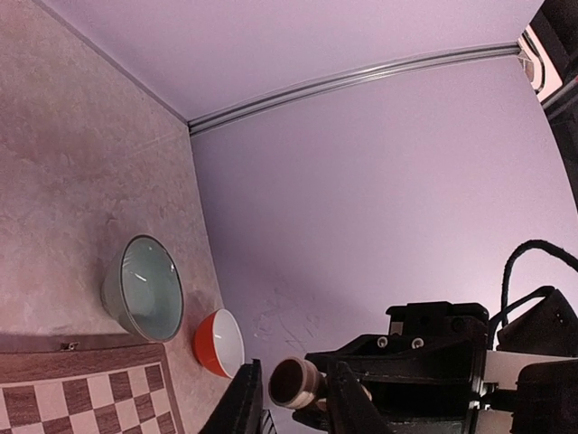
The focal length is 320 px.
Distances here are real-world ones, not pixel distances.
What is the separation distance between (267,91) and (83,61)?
18.11 inches

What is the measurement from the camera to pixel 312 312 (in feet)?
2.31

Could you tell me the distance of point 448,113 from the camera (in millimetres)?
702

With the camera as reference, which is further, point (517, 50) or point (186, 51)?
point (517, 50)

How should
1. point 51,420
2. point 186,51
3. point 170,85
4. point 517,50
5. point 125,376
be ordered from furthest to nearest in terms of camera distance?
point 517,50
point 170,85
point 186,51
point 125,376
point 51,420

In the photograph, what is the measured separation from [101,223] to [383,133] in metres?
0.63

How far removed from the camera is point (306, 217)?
0.73 m

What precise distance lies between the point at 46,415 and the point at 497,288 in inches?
32.61

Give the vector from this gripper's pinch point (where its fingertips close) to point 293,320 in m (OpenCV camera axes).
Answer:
(0.005, 0.185, 0.613)

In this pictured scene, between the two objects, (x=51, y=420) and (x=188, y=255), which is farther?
(x=188, y=255)

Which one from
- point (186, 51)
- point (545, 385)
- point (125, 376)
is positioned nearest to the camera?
point (545, 385)

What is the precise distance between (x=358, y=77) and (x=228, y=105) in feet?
1.07

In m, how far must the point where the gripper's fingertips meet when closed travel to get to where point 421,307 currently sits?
0.11

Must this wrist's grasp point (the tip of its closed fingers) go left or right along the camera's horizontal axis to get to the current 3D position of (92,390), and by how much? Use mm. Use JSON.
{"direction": "left", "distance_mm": 180}

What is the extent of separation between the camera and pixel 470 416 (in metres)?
0.12

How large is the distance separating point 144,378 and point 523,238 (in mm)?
817

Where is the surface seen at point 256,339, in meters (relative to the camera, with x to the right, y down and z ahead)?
(-0.081, 0.288, 0.716)

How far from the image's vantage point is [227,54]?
0.56m

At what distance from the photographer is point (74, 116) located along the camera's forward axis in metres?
0.32

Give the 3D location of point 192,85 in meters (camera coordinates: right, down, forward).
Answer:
(-0.207, -0.281, 0.620)

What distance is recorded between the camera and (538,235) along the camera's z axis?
0.63m

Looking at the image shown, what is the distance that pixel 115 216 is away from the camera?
0.38m

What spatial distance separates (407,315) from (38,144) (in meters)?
0.37

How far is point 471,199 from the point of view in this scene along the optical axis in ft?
2.20

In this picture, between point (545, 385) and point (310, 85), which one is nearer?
point (545, 385)

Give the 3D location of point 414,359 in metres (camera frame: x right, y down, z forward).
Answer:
(0.056, 0.064, 0.128)

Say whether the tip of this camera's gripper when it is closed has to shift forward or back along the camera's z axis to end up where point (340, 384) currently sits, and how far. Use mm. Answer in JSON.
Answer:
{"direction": "back", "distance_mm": 18}
